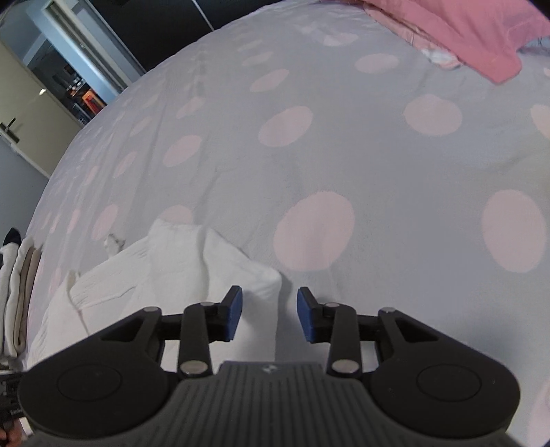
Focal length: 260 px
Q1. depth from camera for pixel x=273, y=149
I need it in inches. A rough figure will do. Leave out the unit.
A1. 11

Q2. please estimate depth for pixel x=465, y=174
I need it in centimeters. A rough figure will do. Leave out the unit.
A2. 18

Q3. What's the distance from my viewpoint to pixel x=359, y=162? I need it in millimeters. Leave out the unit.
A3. 228

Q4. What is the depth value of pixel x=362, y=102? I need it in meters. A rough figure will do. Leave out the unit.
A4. 0.27

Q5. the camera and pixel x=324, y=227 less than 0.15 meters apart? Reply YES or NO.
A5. NO.

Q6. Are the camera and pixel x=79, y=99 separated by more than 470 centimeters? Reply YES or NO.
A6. NO.

